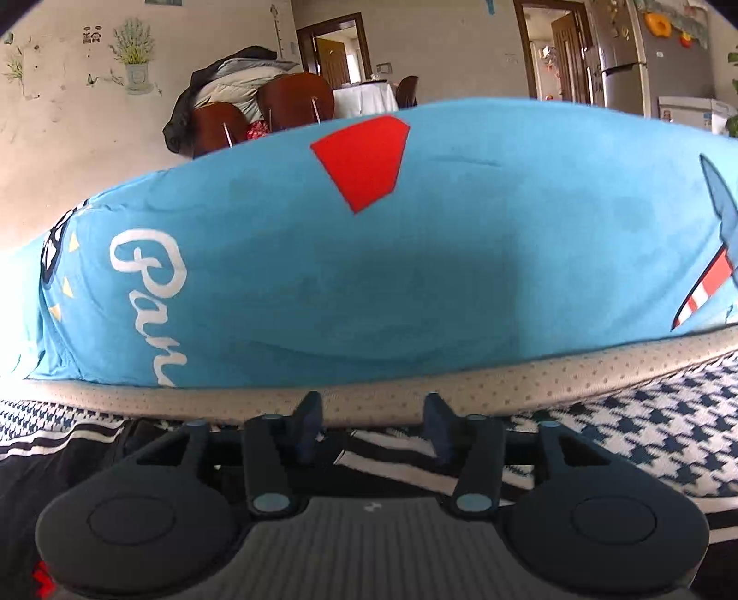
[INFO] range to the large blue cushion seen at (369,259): 20 cm.
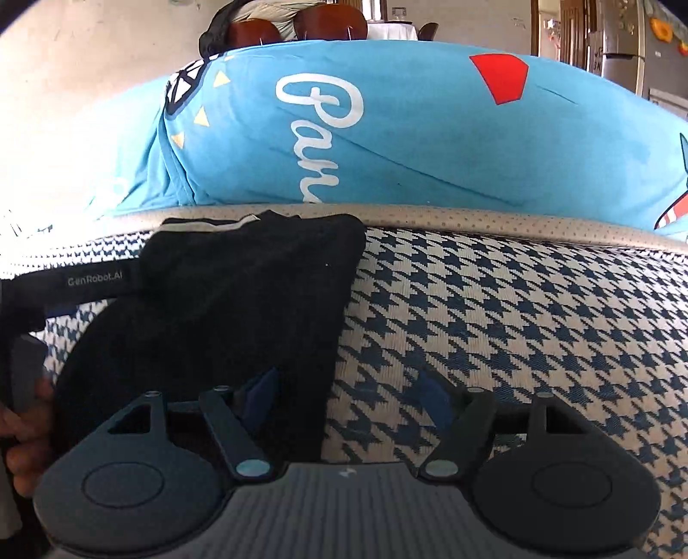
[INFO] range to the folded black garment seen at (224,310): 17 cm.
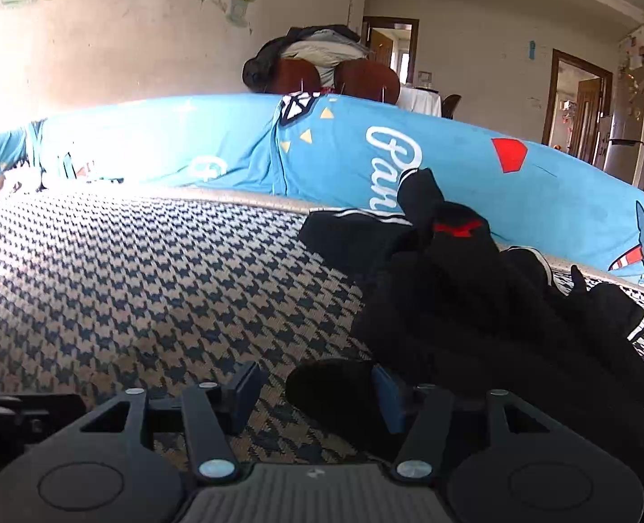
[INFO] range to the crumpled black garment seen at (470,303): 23 cm.
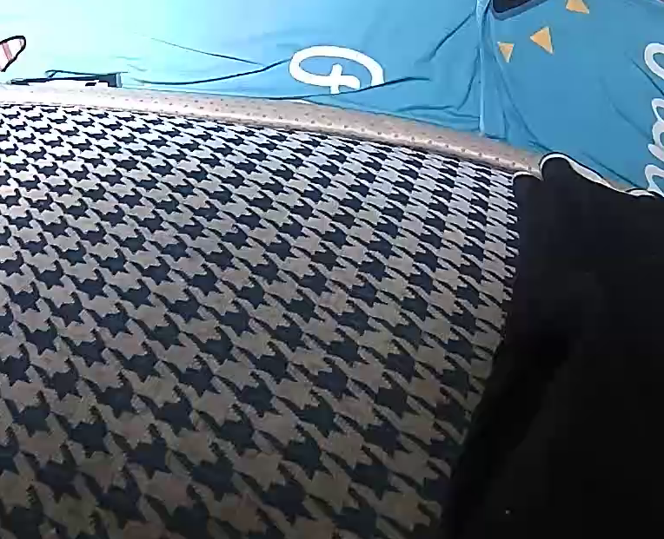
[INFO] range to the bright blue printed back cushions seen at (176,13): 53 cm.
